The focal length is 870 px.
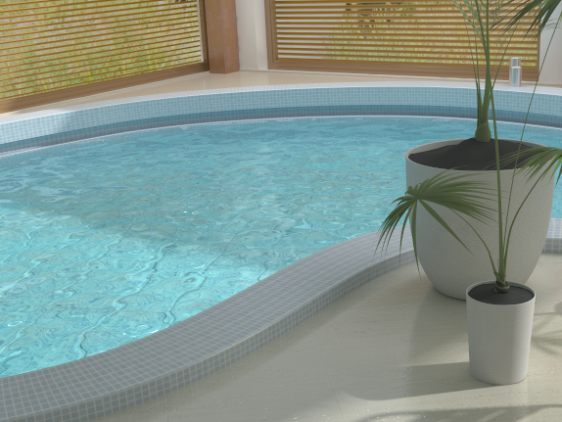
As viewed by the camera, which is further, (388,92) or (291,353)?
(388,92)

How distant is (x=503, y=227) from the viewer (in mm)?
3738

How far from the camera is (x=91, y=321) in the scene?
182 inches

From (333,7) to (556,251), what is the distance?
7.66 m

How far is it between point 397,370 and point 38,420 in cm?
136

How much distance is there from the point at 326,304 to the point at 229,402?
0.95 meters

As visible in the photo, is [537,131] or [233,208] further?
[537,131]

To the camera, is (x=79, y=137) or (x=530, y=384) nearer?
(x=530, y=384)

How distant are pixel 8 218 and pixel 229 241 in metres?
1.93

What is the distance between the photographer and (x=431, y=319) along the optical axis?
381 centimetres

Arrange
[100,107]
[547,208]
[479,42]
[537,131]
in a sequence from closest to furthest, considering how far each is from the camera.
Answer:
[547,208] < [537,131] < [100,107] < [479,42]

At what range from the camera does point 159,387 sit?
3235mm

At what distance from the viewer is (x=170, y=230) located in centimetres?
611

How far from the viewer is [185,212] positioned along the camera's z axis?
256 inches

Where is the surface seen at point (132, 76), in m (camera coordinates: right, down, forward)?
(-1.94, -1.75, 11.34)

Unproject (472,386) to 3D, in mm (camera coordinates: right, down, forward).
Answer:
(706, 648, 3217)

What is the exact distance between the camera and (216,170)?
305 inches

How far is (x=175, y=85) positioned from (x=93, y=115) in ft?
6.60

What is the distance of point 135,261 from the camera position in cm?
551

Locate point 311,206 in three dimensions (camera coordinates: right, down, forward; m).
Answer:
(0.23, -0.04, 6.51)

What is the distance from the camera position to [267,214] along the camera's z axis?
6.35m

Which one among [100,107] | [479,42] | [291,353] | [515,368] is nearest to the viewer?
[515,368]

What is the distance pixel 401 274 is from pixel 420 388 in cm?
118
